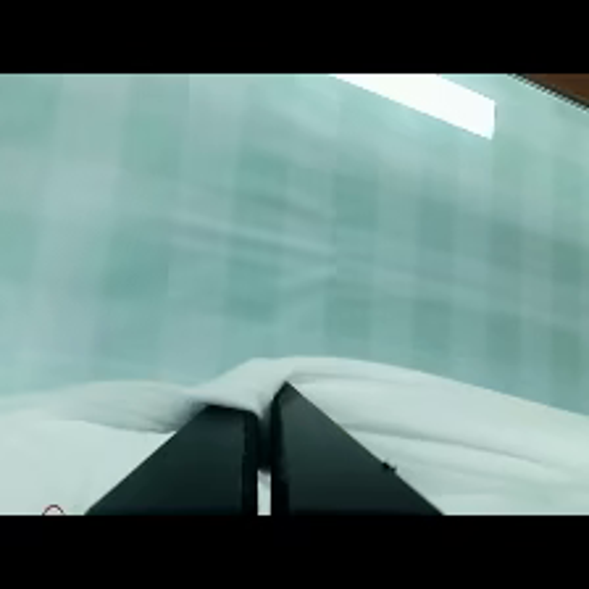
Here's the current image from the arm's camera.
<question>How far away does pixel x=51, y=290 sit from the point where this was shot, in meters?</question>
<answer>About 0.357 m from the camera.</answer>
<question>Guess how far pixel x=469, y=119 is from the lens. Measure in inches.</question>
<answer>It's about 20.4 in away.</answer>
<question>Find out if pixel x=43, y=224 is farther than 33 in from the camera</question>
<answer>nope</answer>
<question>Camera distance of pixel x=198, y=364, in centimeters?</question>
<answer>Maybe 39.4 cm.</answer>
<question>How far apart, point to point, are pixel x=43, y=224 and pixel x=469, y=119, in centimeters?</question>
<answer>Just about 35.0 cm.</answer>
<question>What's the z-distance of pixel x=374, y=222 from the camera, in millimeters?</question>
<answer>465 mm from the camera.</answer>
